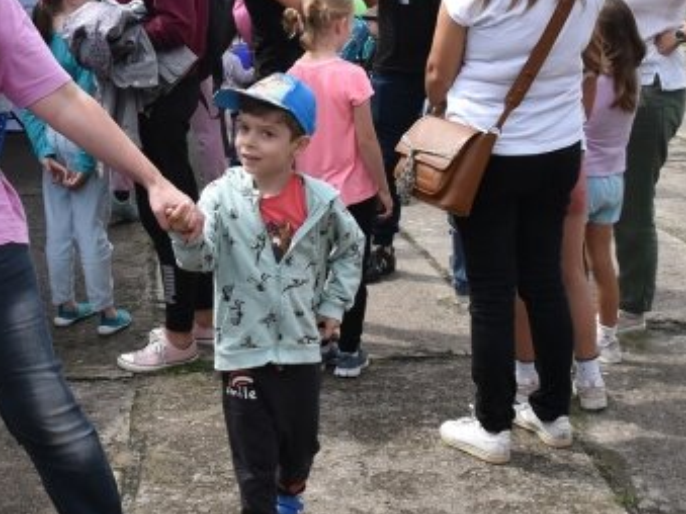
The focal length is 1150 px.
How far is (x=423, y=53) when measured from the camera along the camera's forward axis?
4.48 meters

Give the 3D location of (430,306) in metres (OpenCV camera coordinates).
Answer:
(0.35, 0.20, 4.79)

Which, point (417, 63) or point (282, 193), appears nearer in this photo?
point (282, 193)

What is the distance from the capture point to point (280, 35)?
4365 mm

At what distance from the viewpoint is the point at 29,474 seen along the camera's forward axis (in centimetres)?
324

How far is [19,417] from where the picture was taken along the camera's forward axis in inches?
89.8

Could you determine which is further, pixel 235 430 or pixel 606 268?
pixel 606 268

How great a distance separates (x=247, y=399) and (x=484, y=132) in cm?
97

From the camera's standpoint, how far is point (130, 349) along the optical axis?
14.1 ft

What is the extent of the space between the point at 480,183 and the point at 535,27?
425 mm

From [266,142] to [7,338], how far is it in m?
0.71

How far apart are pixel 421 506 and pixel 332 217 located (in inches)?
35.2

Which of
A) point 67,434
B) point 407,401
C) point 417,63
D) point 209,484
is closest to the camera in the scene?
point 67,434

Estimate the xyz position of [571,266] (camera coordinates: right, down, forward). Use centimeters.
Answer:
(67, 2, 355)

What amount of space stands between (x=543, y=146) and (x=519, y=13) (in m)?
0.36

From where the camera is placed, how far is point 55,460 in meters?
2.29

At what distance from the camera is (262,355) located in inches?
99.6

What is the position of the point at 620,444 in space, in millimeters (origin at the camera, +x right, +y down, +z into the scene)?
(787, 533, 3479)

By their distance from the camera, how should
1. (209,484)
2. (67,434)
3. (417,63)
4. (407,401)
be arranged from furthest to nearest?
(417,63) → (407,401) → (209,484) → (67,434)

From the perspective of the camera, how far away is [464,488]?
3183 millimetres

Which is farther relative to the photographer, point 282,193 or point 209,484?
point 209,484

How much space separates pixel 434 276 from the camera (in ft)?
17.2

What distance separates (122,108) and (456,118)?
1314mm
